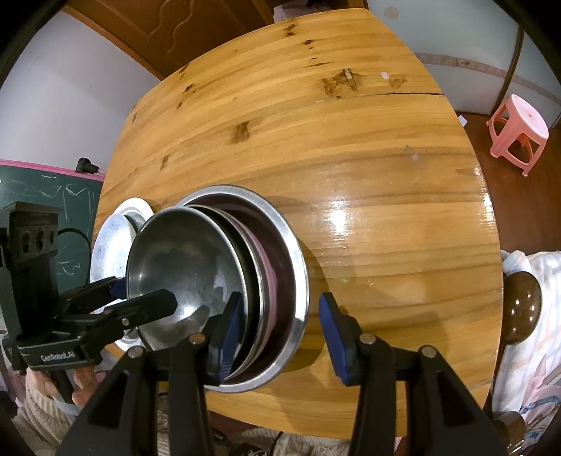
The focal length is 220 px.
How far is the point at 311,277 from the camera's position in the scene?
0.540 feet

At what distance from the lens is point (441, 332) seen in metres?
0.118

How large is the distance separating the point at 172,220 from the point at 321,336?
138 millimetres

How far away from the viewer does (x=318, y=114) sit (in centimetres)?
18.9

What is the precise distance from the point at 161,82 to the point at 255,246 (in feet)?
1.969

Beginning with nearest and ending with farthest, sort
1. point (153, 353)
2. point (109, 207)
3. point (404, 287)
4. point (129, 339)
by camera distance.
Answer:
point (153, 353) < point (404, 287) < point (129, 339) < point (109, 207)

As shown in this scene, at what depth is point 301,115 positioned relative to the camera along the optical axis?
196mm

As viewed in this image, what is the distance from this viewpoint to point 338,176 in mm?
170

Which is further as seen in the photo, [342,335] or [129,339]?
[129,339]

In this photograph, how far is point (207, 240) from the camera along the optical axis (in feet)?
0.447

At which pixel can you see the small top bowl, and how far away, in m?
[182,281], 0.147 m

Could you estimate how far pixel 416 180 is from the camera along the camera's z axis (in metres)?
0.145

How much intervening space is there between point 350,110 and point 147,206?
0.264m

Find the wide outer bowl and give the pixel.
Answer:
(295, 281)

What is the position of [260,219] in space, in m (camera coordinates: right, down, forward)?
(-0.013, -0.014, 0.131)

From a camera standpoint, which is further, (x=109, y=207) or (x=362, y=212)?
(x=109, y=207)

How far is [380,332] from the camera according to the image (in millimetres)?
137

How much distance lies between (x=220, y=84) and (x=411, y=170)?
0.308 m

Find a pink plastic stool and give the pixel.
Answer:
[519,133]

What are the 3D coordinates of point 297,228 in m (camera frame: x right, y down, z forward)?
(0.014, -0.011, 0.176)
